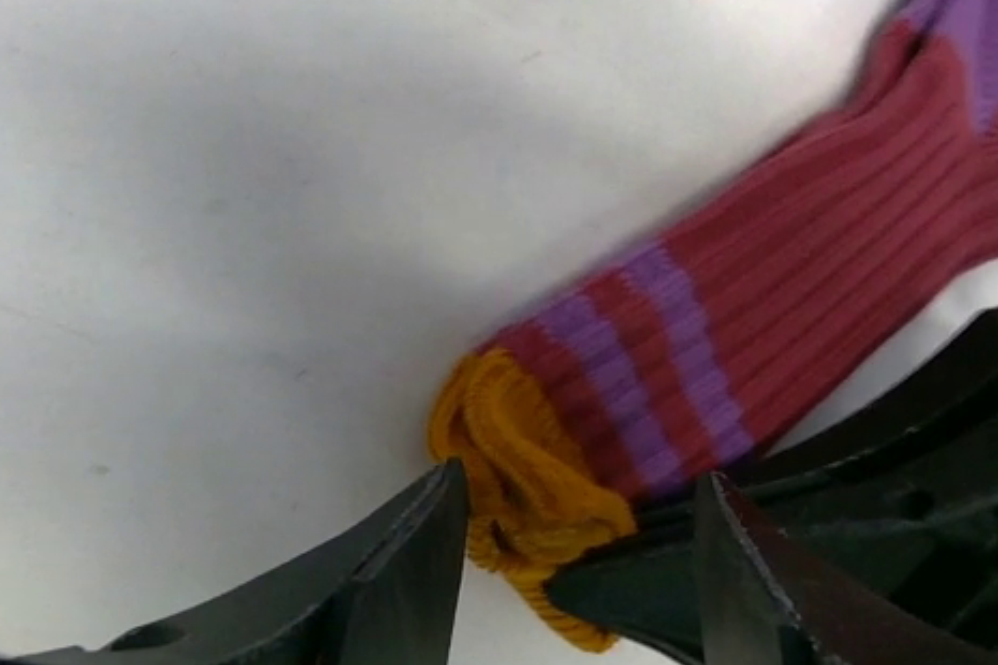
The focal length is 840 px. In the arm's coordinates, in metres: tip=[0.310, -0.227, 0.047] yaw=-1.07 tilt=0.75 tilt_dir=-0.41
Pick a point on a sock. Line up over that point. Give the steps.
Sock: at (681, 359)
Spot straight below the gripper: (520, 439)
Offset right in the image ~ 0.044 m
Offset up in the image ~ 0.004 m
Image right, in the arm's axes = (cos(yaw), sin(yaw)) = (cos(-1.07), sin(-1.07)) = (0.480, -0.877)
Image up, in the arm's axes = (-sin(yaw), cos(yaw)) = (0.877, 0.480)
Move = offset right * image right + offset up * image up = 0.044 * (0.480, -0.877) + 0.004 * (0.877, 0.480) = (0.025, -0.037) m
Target = tip + move = (0.310, -0.227) + (0.025, -0.037) = (0.335, -0.264) m
Distance to move = sqrt(0.025**2 + (-0.037)**2) = 0.045 m
Lined up before moving (within 0.02 m)? 0.045 >= 0.02, so no
